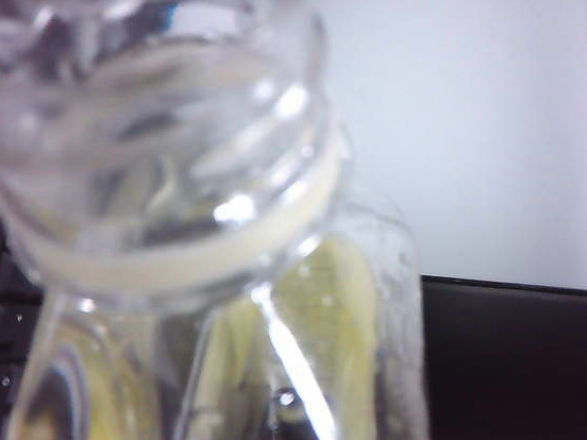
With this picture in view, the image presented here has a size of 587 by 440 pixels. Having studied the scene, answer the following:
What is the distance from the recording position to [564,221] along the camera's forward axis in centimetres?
34.8

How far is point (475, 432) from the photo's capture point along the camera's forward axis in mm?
200

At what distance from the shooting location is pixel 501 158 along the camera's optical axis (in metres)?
0.356

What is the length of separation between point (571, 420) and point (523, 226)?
0.588 ft

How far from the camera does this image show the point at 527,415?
199 mm

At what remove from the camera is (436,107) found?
0.366 meters

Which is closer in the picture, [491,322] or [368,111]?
[491,322]

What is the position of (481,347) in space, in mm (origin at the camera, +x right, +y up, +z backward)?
(81, -55, -206)

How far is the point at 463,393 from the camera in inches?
7.98

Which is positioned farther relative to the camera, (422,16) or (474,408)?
(422,16)

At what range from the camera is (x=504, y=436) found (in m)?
0.199

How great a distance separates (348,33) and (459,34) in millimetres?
87

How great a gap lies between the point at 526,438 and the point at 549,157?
0.743ft

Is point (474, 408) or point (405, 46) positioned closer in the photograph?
point (474, 408)

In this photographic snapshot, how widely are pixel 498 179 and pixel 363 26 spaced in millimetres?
160

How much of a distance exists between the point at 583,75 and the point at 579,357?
25.1 centimetres

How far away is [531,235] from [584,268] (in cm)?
4.3

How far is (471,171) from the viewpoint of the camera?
0.356 metres

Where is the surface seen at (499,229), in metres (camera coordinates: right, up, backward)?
(0.150, -0.007, -0.350)

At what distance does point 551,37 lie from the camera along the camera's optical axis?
1.203 ft

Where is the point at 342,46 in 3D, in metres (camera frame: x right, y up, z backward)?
(0.039, 0.137, -0.381)
